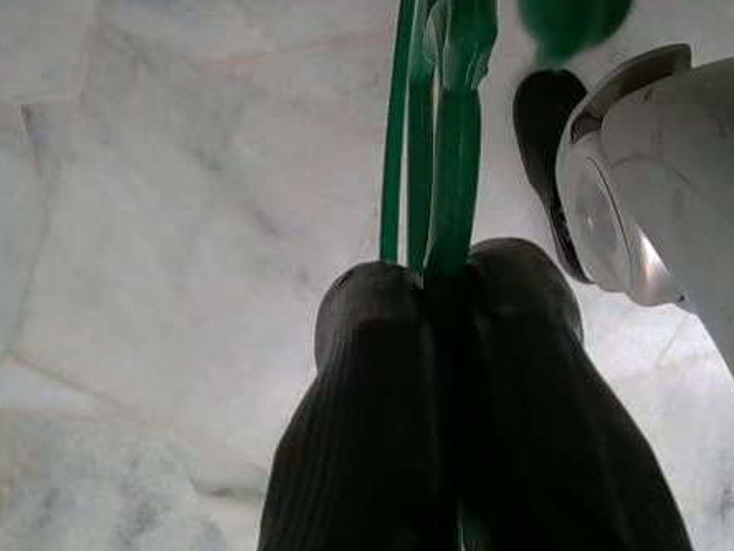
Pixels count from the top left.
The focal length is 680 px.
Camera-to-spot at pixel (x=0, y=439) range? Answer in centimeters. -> 80.9
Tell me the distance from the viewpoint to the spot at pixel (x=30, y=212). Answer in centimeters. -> 70.9
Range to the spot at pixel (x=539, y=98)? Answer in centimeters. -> 54.9
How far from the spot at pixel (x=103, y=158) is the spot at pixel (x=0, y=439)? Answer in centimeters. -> 37.5
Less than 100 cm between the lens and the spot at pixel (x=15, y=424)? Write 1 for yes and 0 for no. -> 1
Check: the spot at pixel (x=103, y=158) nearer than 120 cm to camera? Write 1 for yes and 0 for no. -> 1
